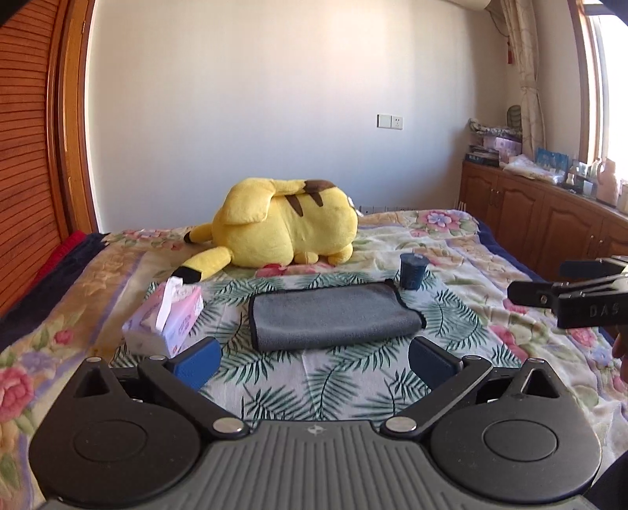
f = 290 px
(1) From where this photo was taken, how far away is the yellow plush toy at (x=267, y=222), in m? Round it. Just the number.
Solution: 0.70
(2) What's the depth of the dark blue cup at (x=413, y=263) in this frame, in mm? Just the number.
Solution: 600
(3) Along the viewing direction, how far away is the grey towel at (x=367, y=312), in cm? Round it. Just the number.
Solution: 52
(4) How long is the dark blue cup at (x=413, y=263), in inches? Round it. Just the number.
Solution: 3
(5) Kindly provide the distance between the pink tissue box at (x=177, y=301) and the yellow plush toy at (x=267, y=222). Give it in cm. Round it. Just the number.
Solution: 32
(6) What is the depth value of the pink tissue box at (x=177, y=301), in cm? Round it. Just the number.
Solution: 45
